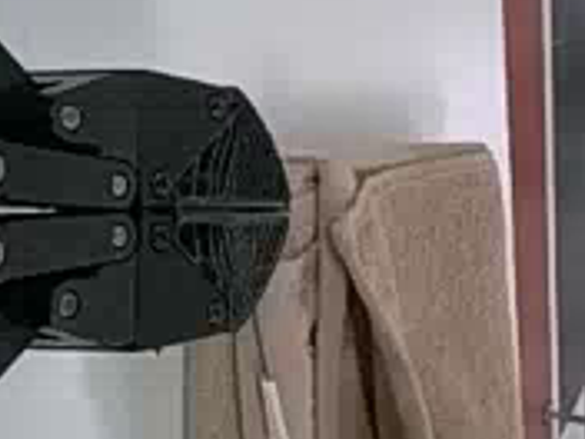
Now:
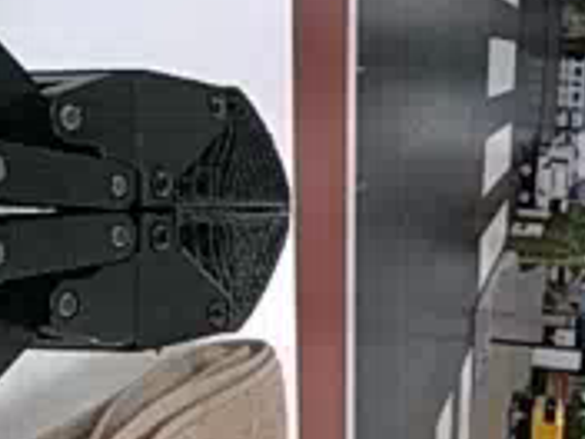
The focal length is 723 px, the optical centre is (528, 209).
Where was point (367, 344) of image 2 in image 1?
[566, 201]
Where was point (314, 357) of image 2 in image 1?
[517, 211]
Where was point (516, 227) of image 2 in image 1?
out of view
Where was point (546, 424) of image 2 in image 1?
out of view
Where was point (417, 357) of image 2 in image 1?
out of view
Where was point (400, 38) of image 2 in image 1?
out of view
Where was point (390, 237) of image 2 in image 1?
out of view
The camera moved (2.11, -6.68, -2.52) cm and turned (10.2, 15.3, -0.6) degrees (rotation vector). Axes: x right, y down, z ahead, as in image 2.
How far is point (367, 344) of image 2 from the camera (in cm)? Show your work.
Same point in image 1: (566, 201)
Lens distortion: small
Without the rotation = (566, 201) rotated by (-10.2, -15.3, 0.6) degrees = (368, 332)
Disparity in y = 332 - 344 = -12 px
Pixels from centre = 332 - 209 = 123 px
Depth = (focal length * move down - pixels from centre * move ahead) / disparity = (723 * (-6.68) - 123 * (-2.52)) / (-12) = (-4829.64 - (-309.96)) / (-12) = -4519.68 / (-12) = 376.6 cm
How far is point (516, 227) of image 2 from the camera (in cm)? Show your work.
Same point in image 1: out of view, so can't triangulate
Estimated depth: about 964.3 cm
